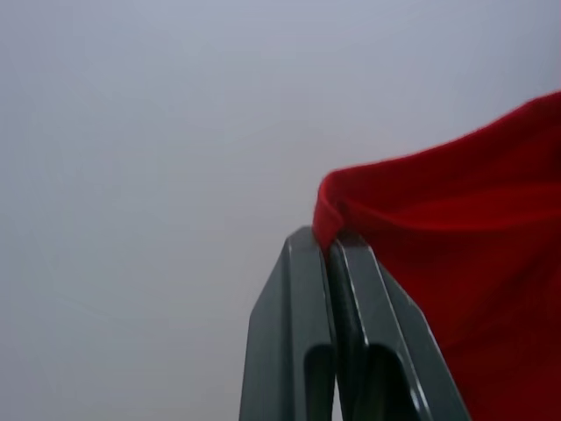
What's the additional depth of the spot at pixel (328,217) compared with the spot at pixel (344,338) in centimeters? 2.5 centimeters
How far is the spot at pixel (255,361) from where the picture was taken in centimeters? 6.1 centimeters
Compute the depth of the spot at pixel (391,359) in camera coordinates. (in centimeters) 5.9 centimeters
